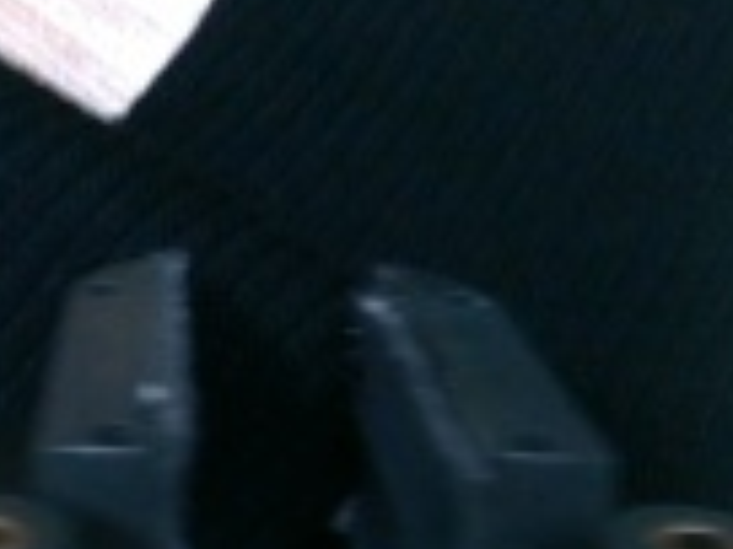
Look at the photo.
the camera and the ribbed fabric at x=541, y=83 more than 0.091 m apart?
Yes.
